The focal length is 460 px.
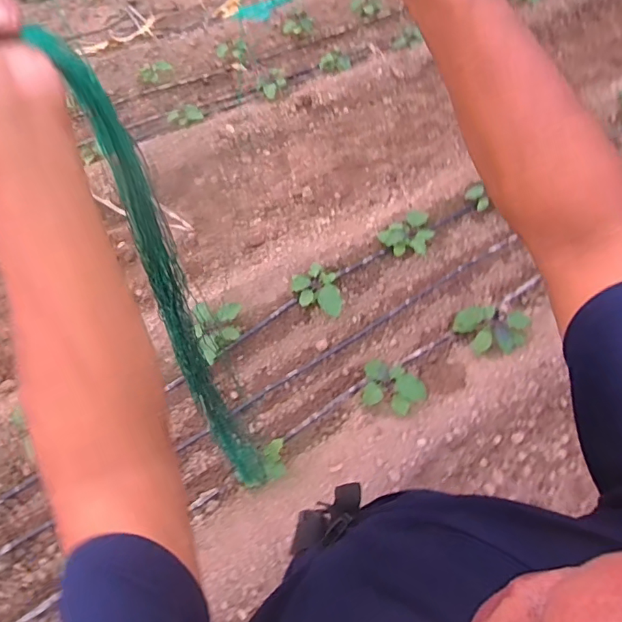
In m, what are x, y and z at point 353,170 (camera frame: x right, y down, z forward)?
(0.226, -0.743, 2.411)

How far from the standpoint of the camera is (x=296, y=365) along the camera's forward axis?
1861 millimetres

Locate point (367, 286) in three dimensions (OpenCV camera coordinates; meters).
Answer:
(0.257, -0.111, 2.076)

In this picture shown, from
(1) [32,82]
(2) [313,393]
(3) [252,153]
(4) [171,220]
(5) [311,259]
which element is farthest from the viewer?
(3) [252,153]

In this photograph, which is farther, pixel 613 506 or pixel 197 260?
pixel 197 260

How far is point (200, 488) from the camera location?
163.4 centimetres

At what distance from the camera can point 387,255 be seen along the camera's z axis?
2156 millimetres

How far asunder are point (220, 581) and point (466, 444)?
93.2cm

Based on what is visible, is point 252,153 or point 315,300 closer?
point 315,300

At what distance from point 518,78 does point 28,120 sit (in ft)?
0.999

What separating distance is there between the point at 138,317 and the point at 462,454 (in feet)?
5.036

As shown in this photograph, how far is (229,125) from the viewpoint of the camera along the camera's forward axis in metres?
2.588

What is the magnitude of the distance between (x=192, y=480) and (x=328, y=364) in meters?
0.671

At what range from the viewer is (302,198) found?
7.655 feet

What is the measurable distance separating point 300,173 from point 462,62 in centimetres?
221.8

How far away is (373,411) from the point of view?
1.714 meters

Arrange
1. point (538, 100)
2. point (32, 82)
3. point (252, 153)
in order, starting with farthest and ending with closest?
point (252, 153)
point (538, 100)
point (32, 82)

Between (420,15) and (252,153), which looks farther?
(252,153)

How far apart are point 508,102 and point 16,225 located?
0.320 meters

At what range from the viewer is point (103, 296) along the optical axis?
1.031 feet

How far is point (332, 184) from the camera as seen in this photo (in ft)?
7.785

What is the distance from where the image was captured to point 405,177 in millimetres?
2393

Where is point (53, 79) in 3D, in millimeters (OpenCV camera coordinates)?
(-158, -142, 279)
